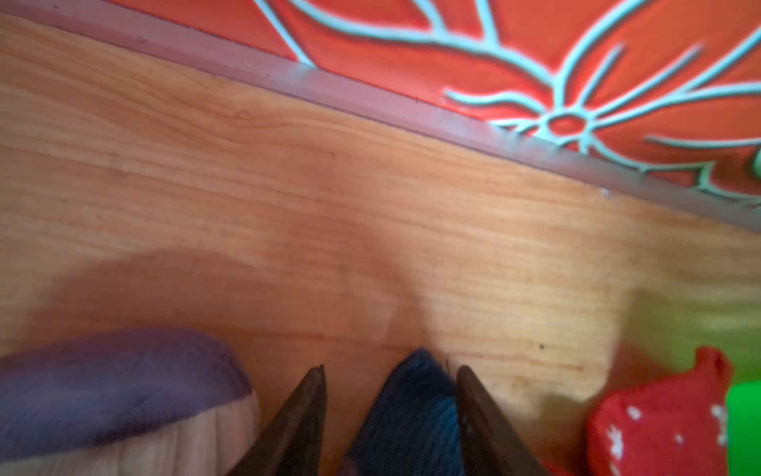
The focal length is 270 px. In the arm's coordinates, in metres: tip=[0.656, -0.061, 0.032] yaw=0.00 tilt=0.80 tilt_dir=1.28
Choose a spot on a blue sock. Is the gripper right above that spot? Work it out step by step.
Blue sock: pixel (412, 412)
Where the gripper would land: (379, 377)
Offset right in the image ≈ 0.011 m
Offset up in the image ≈ -0.011 m
Image right, in the arm's axes = (cos(yaw), sin(yaw)) = (cos(0.00), sin(0.00)) = (1.000, 0.000)
Image up, in the arm's axes = (-sin(yaw), cos(yaw)) = (0.000, 1.000)
Move = offset right × image right + offset up × image up = 0.011 × (1.000, 0.000) + (-0.011) × (0.000, 1.000) = (0.011, -0.011) m
New position = tip + move = (0.656, -0.061) + (0.011, -0.011) = (0.667, -0.072) m
Distance to move = √(0.011² + (-0.011)²) = 0.016 m
Lined up (within 0.02 m)? 0.016 < 0.02, so yes
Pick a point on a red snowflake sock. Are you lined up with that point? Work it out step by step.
Red snowflake sock: pixel (659, 420)
Where the gripper would land: (379, 377)
Offset right in the image ≈ 0.122 m
Offset up in the image ≈ -0.021 m
Image right, in the arm's axes = (cos(yaw), sin(yaw)) = (cos(0.00), sin(0.00)) = (1.000, 0.000)
Image up, in the arm's axes = (-sin(yaw), cos(yaw)) = (0.000, 1.000)
Move = offset right × image right + offset up × image up = 0.122 × (1.000, 0.000) + (-0.021) × (0.000, 1.000) = (0.122, -0.021) m
New position = tip + move = (0.656, -0.061) + (0.122, -0.021) = (0.778, -0.082) m
Distance to move = √(0.122² + (-0.021)²) = 0.124 m
Lined up (within 0.02 m)? 0.124 ≥ 0.02, so no
